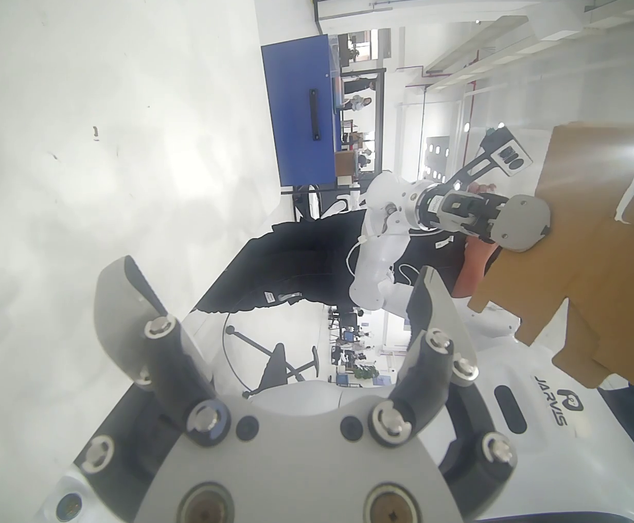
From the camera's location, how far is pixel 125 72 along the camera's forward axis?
0.672ft

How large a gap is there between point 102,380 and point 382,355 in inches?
260.30

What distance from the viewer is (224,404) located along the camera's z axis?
59 mm

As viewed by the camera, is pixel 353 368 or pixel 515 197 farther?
pixel 353 368

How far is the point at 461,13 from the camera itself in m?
4.18

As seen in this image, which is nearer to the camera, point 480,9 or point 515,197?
point 515,197

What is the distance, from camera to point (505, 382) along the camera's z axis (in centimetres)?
38.0

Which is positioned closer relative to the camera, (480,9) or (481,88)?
(480,9)

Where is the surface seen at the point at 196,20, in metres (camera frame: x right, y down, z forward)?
(-0.166, -0.334, 0.304)

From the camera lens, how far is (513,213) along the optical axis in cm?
27.0

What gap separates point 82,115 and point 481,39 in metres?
7.83

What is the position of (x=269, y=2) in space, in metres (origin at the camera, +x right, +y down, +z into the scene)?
(-0.507, -2.840, 2.457)

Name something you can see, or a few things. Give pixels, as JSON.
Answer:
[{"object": "carton", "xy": [575, 244]}]

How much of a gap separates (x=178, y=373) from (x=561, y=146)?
37.2 cm

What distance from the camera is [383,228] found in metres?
0.47

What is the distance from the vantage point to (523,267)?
265mm

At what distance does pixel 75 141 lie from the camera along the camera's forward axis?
164 millimetres

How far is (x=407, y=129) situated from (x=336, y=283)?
23.848ft
